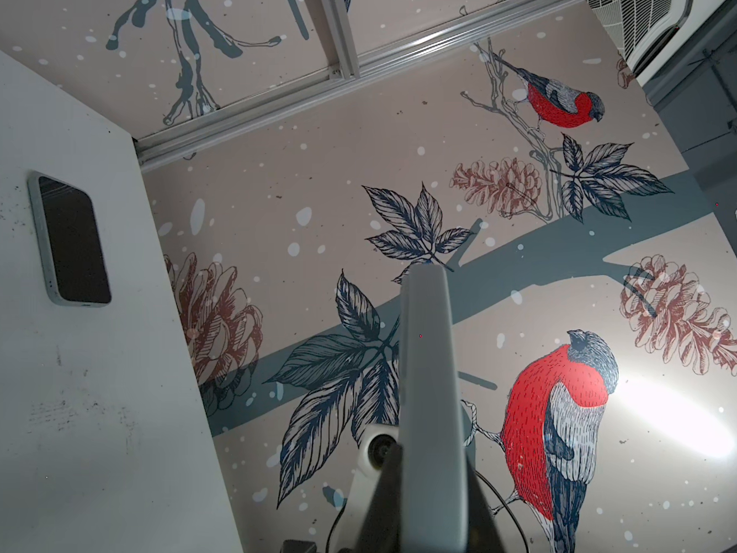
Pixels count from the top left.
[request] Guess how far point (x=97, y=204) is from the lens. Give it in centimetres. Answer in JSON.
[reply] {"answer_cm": 58.1}
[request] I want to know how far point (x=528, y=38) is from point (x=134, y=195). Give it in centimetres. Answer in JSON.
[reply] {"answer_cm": 78.0}
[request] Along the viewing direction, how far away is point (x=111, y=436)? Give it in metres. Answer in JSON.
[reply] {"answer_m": 0.477}
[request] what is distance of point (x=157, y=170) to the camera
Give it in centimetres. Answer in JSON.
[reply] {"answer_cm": 78.7}
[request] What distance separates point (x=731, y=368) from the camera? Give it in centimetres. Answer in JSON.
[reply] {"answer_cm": 56.9}
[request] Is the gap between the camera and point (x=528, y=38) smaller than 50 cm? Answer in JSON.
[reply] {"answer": false}
